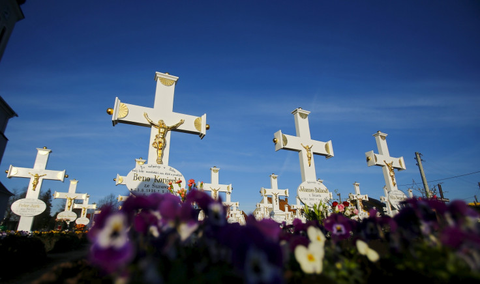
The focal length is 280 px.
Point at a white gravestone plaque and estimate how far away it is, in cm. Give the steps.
Location: (152, 179)
Edge pixels: (123, 181), (184, 178)
Apparent size = sqrt((184 - 123)**2 + (181 - 178)**2) = 61 px
Actual size ~ 51.4 cm
Distance = focal length * actual size / apparent size = 280 * 51.4 / 61 = 235.9 cm
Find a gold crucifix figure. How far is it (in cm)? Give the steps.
Location: (161, 135)
Edge pixels: (158, 163), (162, 120)
Apparent size = sqrt((162 - 158)**2 + (163 - 120)**2) = 43 px
Actual size ~ 40.2 cm
Distance = focal length * actual size / apparent size = 280 * 40.2 / 43 = 261.8 cm
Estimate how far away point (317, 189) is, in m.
3.033
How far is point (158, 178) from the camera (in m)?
2.365
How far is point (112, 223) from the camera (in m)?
0.817
